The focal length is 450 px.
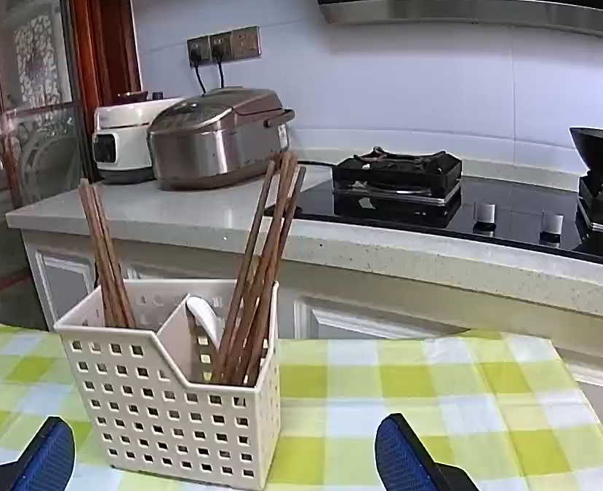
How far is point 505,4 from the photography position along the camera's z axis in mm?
785

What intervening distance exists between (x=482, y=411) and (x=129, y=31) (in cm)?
150.2

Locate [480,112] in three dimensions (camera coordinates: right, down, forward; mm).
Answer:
(434, -323, 986)

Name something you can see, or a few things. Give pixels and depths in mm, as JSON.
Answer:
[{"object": "white spoon", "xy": [206, 316], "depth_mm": 331}, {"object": "cream perforated utensil holder", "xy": [175, 402], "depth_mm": 287}]

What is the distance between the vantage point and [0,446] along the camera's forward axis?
33.9 centimetres

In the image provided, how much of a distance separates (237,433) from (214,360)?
2.42 inches

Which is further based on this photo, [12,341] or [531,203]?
[531,203]

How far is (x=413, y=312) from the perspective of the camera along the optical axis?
1.947ft

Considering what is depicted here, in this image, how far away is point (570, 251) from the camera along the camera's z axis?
1.703 feet

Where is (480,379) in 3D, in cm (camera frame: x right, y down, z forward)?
(19.8, 13.6, 44.3)

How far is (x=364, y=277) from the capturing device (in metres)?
0.607

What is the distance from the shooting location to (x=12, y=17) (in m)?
1.070

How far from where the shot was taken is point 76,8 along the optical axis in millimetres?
1237

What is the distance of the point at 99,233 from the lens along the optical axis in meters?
0.348

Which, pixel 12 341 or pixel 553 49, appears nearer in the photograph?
pixel 12 341

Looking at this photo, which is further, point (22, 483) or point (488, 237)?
point (488, 237)

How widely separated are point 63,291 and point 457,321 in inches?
36.71

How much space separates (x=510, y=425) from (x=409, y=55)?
909 mm
